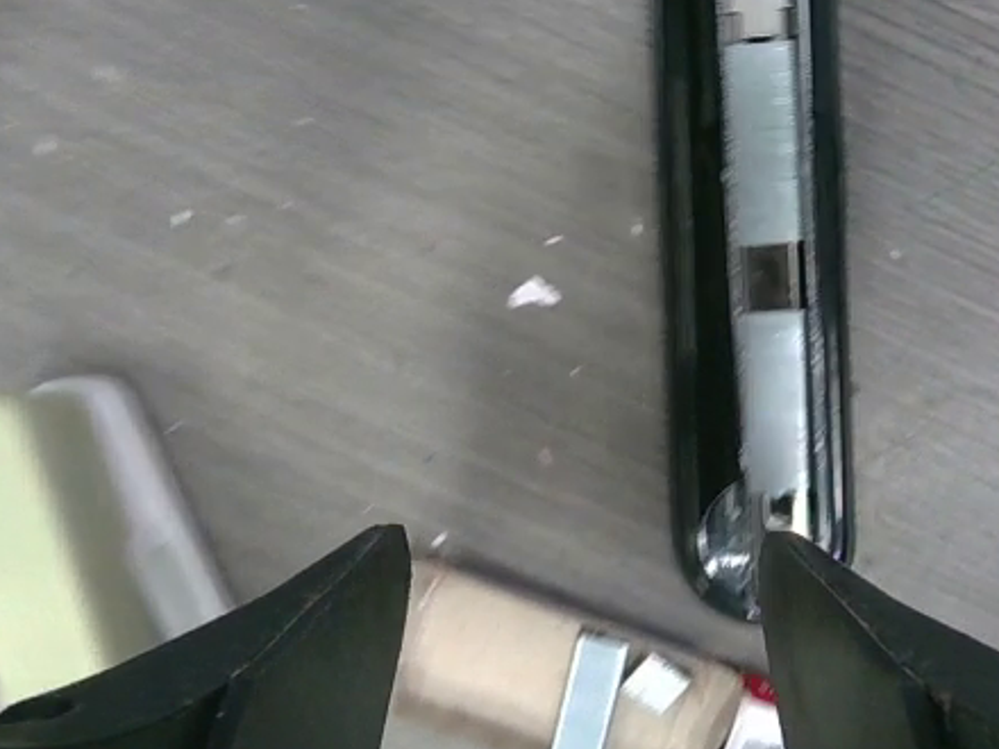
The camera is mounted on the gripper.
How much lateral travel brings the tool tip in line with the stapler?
Right 3.1 centimeters

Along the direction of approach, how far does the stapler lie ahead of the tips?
6.4 centimeters

